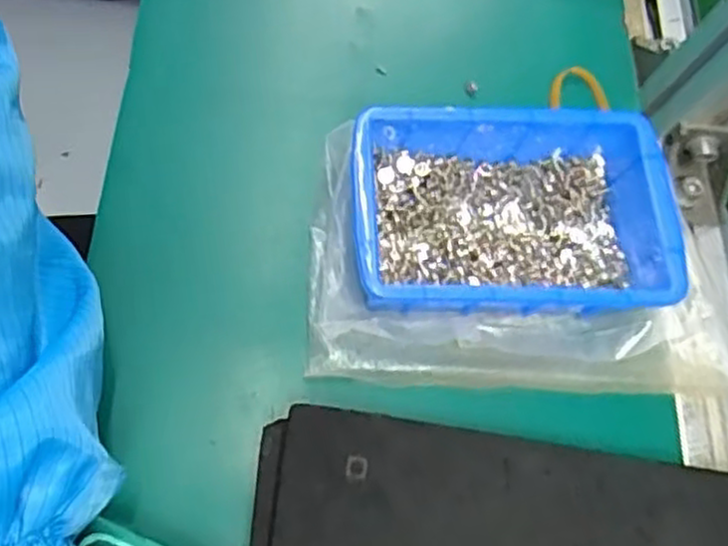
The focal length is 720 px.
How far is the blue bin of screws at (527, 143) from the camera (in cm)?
35.9
